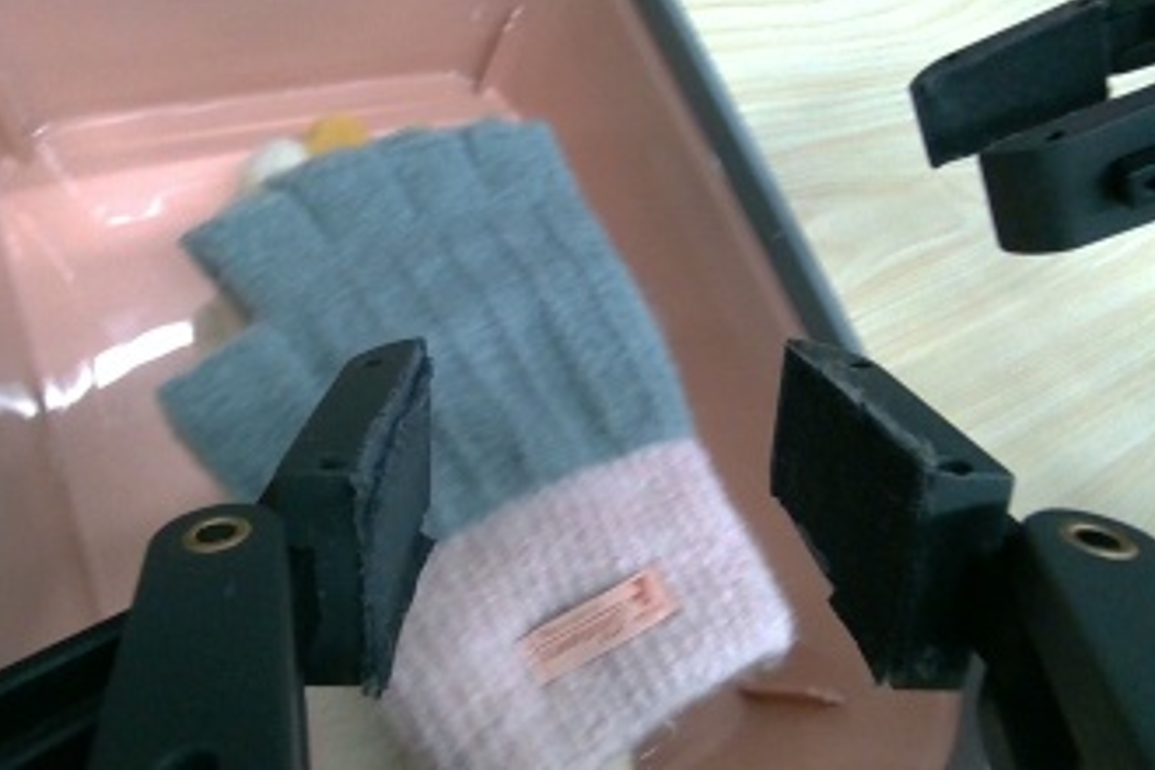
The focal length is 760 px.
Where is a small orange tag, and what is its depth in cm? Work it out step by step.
Pixel: (628, 607)
Opposite edges: (529, 663), (667, 588)
Size in pixels = sqrt((667 - 529)**2 + (663 - 588)**2) = 157 px
True size ~ 3.2 cm
Depth = focal length * true size / size in pixels = 760 * 3.2 / 157 = 15.5 cm
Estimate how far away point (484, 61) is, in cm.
27.7
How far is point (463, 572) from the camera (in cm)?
14.7
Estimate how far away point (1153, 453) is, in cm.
34.6
